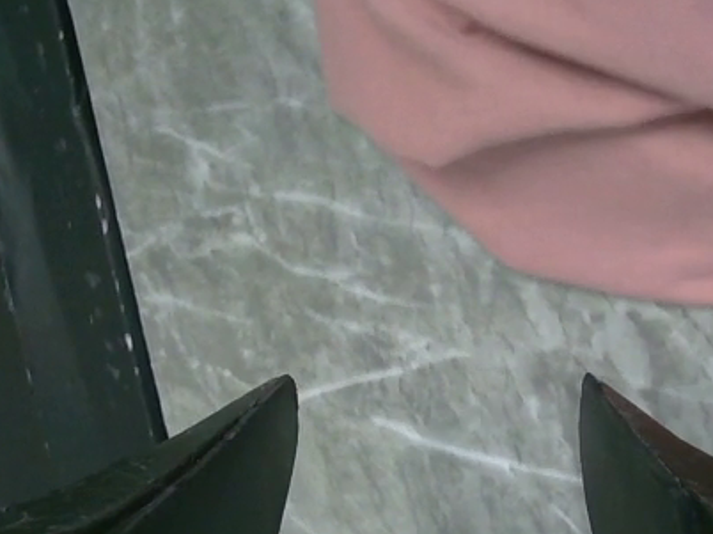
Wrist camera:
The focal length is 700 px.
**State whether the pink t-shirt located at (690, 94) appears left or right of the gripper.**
right

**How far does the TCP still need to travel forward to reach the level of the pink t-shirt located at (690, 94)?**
around 3 inches

